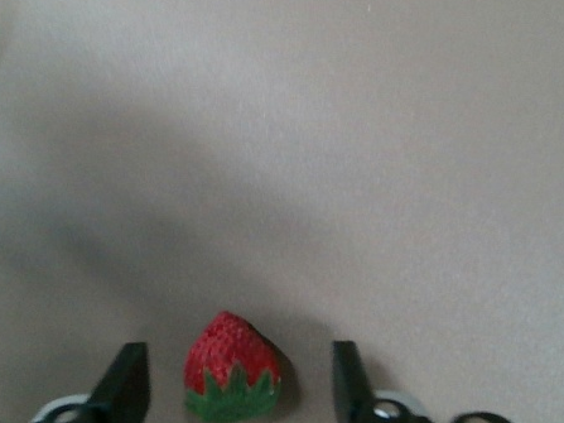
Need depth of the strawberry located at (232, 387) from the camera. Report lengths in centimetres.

16.2 centimetres.

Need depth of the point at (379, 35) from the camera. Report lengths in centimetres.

19.0 centimetres.

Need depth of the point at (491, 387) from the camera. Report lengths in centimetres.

16.2 centimetres.

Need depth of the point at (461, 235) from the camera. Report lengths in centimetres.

17.2 centimetres.

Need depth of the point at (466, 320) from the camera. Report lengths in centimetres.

16.7 centimetres.

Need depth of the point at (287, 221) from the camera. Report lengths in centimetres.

18.5 centimetres.

